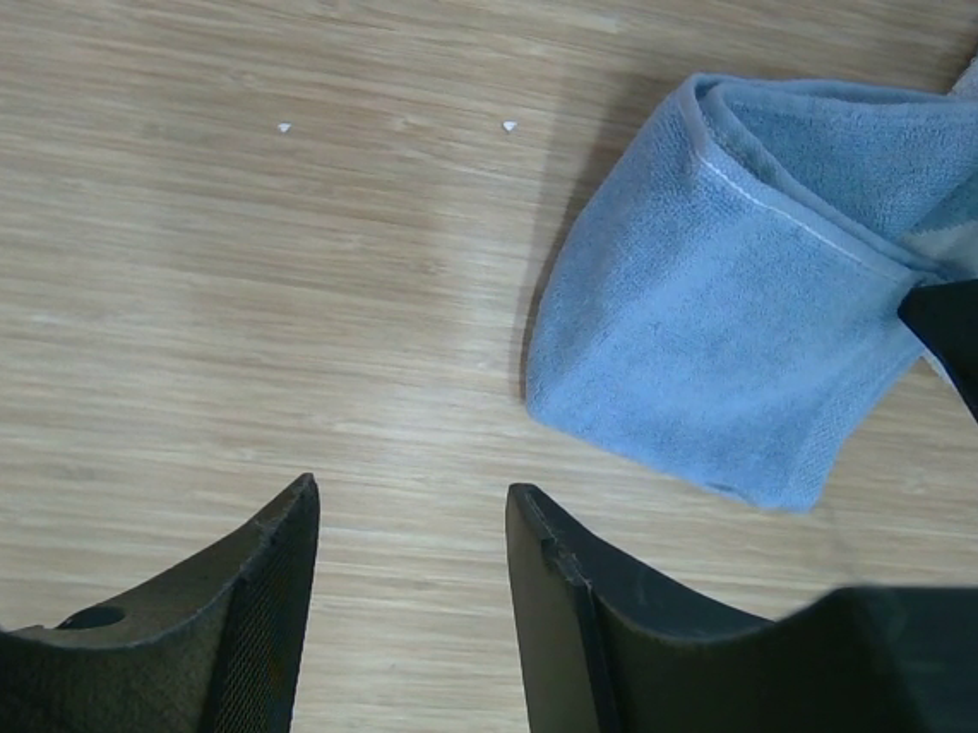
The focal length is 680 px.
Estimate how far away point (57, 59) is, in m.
0.227
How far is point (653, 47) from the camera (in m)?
0.243
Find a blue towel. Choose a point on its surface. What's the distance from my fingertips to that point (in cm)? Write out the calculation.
Where the fingertips would meet: pixel (418, 497), depth ≈ 14.9 cm
Blue towel: pixel (718, 338), depth ≈ 24.4 cm
Ahead = object depth - fingertip depth = 24.4 - 14.9 = 9.5 cm
Right of the fingertips ≈ 10.7 cm
Down from the fingertips ≈ -4.6 cm
Total distance = √(ahead² + right² + down²) = √(9.5² + 10.7² + (-4.6)²) = 15.0 cm
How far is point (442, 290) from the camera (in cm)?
26.5
